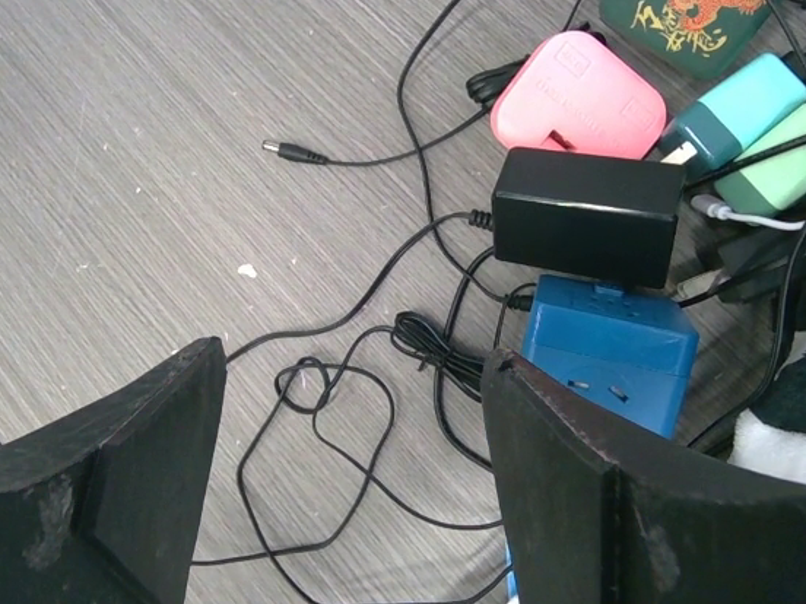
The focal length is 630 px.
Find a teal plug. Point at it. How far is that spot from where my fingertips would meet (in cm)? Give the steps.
Where the fingertips would meet: at (350, 359), depth ≈ 14.9 cm
Teal plug: at (733, 104), depth ≈ 24.2 cm
Ahead = object depth − fingertip depth = 24.2 − 14.9 = 9.3 cm
Right of the fingertips ≈ 14.6 cm
Down from the fingertips ≈ -8.7 cm
Total distance = √(ahead² + right² + down²) = √(9.3² + 14.6² + (-8.7)²) = 19.4 cm
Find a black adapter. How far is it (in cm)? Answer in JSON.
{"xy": [587, 218], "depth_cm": 24.0}
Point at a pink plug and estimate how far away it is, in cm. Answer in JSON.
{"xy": [577, 98], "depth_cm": 26.9}
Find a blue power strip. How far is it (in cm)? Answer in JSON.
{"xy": [611, 347], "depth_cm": 23.0}
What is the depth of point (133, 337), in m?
0.358
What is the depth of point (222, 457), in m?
0.342
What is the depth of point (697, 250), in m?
0.280
